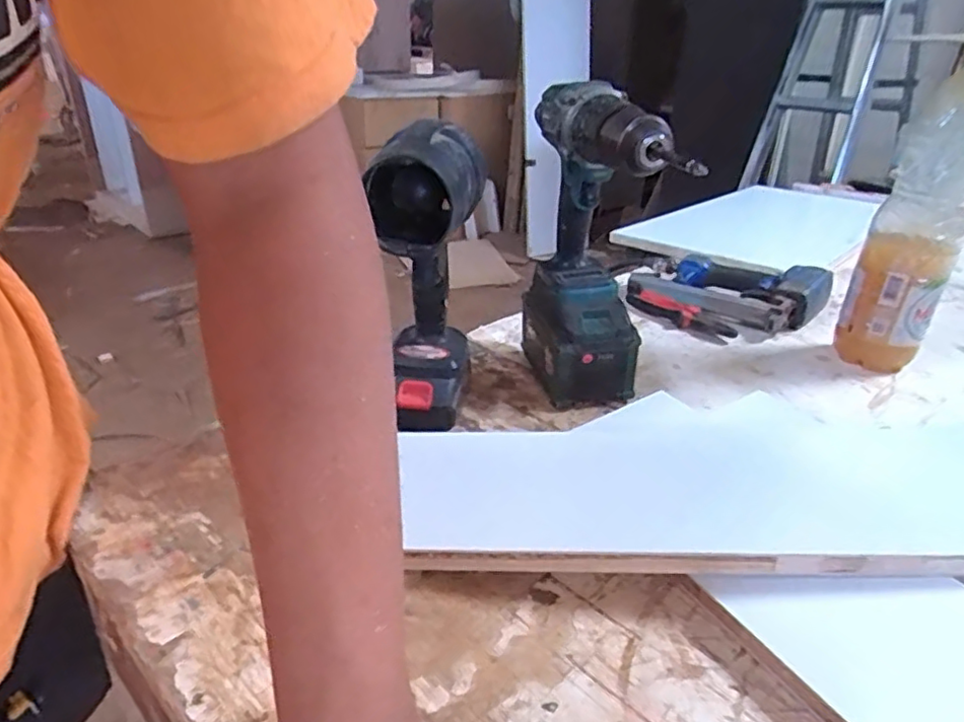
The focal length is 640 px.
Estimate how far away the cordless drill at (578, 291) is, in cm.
57.3
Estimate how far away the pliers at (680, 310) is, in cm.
82.6
